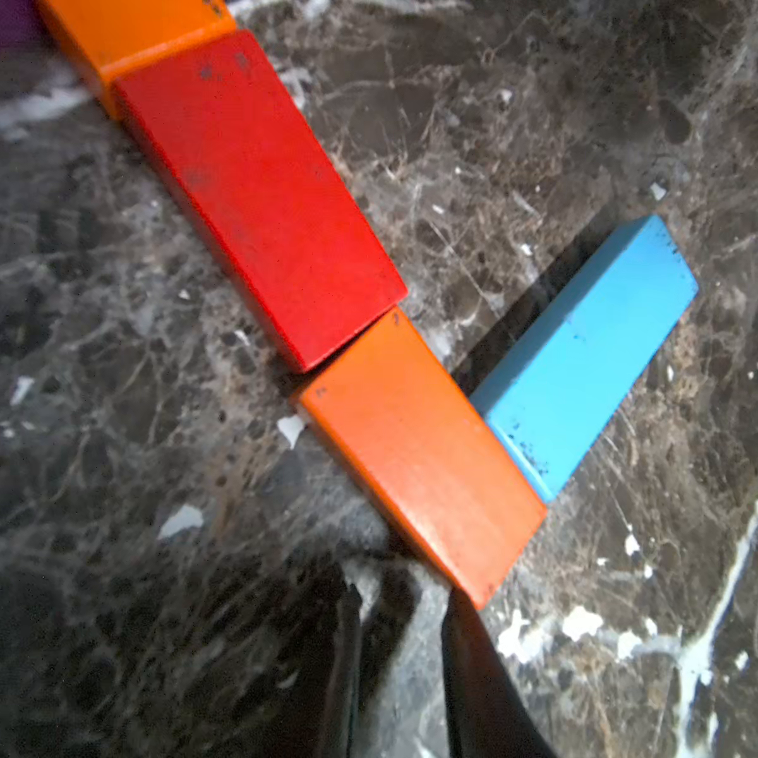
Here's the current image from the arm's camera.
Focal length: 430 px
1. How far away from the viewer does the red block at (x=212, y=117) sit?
8.2 cm.
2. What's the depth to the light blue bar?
11.0 cm.
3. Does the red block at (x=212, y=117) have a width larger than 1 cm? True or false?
True.
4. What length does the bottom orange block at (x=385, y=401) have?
5.9 cm.
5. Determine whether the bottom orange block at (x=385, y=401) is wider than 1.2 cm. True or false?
True.
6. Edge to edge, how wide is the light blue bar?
3.1 cm.
